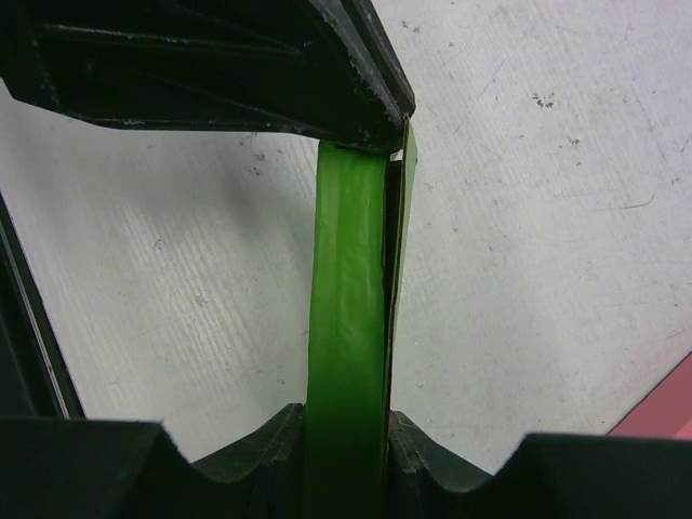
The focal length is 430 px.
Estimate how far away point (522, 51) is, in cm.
21.7
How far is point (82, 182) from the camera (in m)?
0.20
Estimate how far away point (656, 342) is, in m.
0.21
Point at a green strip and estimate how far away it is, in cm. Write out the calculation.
Location: (344, 413)
Endpoints: (311, 330), (384, 333)
Span in pixels = √((384 − 311)² + (333 − 330)²) = 73 px
Actual span ≈ 1.9 cm
Distance from the camera = focal length × actual span / span in pixels = 430 × 1.9 / 73 = 11.2 cm
